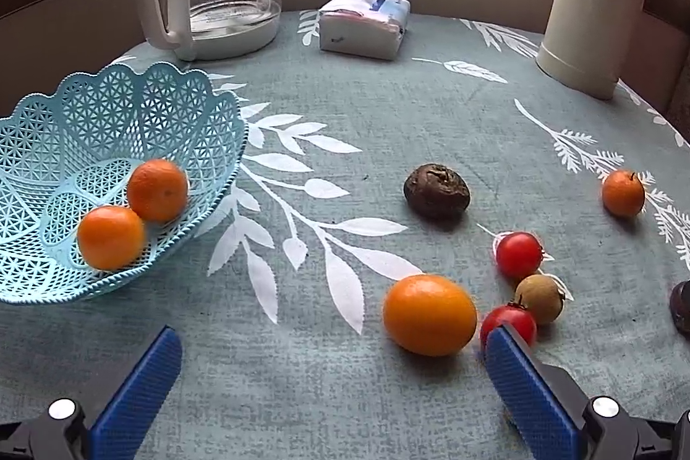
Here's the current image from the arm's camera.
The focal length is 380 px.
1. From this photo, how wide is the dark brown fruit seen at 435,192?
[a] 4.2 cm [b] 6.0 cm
[a] 4.2 cm
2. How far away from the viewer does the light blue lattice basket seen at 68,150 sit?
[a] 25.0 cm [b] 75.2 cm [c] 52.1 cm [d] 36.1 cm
[a] 25.0 cm
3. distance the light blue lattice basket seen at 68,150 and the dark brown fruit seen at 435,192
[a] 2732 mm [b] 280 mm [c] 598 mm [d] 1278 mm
[b] 280 mm
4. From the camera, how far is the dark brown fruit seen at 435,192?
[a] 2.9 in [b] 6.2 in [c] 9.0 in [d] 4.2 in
[c] 9.0 in
